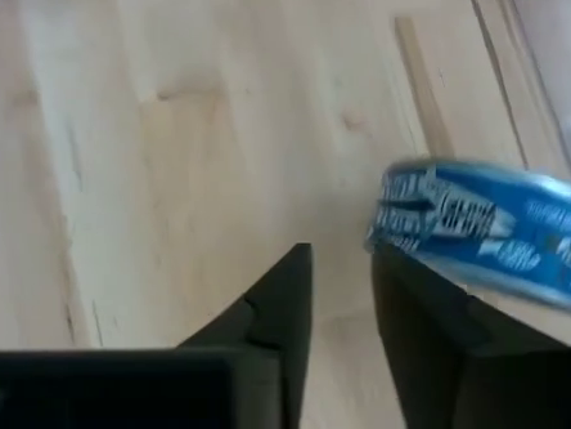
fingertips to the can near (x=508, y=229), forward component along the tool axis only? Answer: About 0.4 in along the axis.
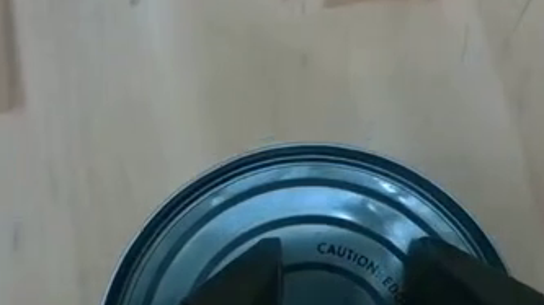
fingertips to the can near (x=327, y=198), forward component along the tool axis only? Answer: About 0.4 in along the axis.
